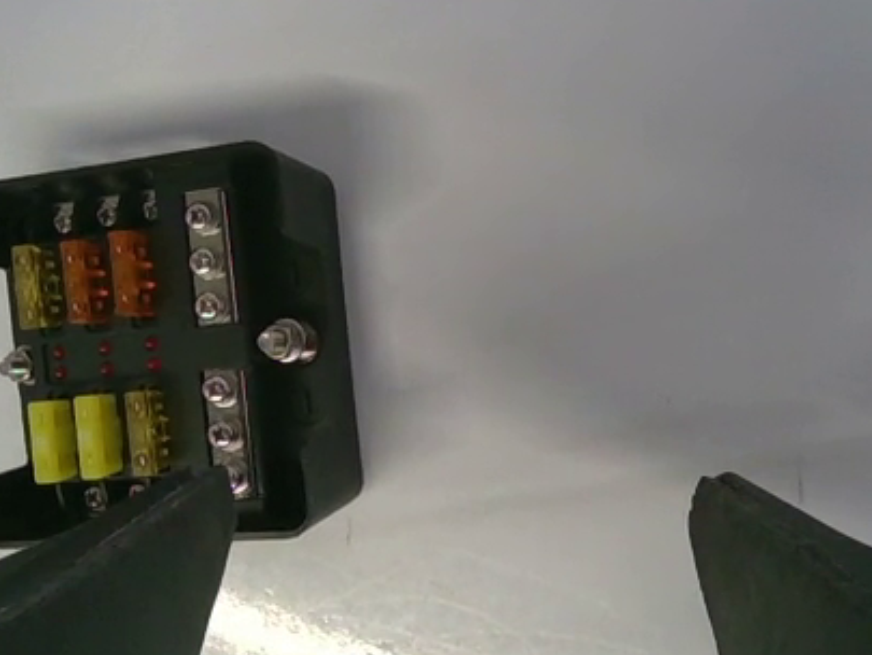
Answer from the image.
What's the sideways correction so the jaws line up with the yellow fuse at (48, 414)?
Just about 9.5 centimetres to the left.

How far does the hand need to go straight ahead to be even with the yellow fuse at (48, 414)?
3.9 centimetres forward.

